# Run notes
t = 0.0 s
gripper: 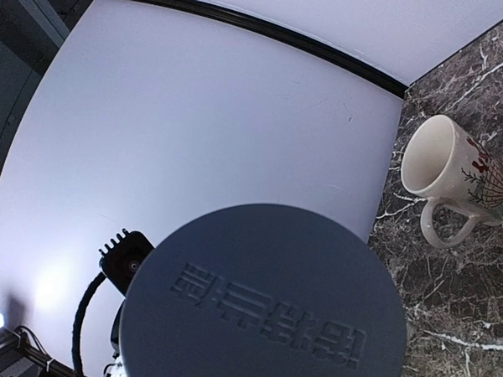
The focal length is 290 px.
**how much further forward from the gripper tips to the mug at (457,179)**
16cm

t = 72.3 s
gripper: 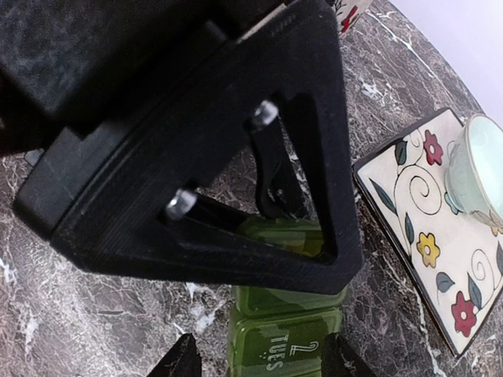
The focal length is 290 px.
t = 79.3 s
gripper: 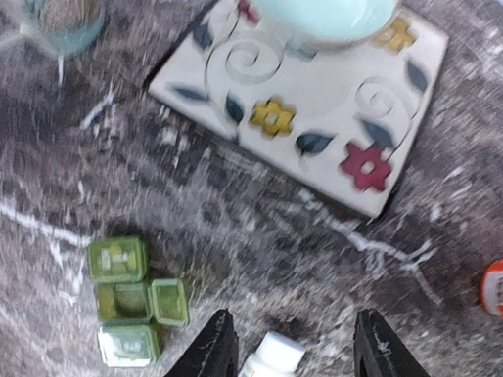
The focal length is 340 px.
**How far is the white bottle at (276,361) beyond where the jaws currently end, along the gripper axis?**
5cm

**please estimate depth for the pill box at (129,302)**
20cm

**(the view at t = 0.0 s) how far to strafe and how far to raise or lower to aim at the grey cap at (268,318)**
Right 0cm, then up 4cm

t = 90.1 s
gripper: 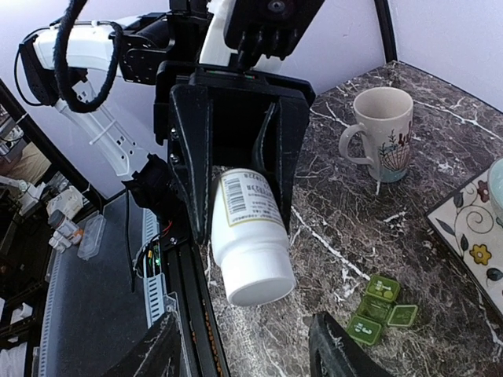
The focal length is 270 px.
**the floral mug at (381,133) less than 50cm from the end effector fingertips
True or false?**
True

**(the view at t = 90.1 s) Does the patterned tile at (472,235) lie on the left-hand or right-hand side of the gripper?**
Right

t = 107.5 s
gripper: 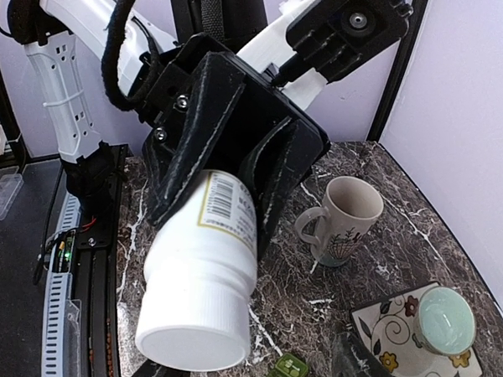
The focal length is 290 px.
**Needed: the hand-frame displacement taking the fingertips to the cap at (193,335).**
Left 1cm, then up 4cm, then back 2cm

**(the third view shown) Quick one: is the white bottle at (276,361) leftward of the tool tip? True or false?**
True

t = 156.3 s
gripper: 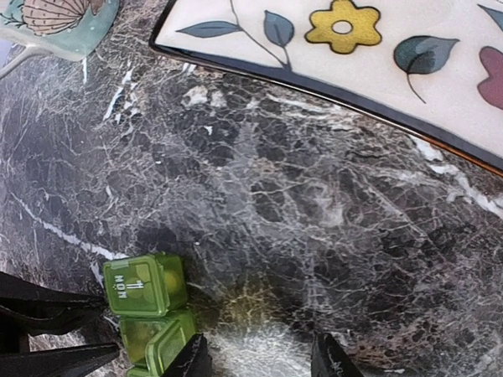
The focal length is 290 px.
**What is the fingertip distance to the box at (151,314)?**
5cm

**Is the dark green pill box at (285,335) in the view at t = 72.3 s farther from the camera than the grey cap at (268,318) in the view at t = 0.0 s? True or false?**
True

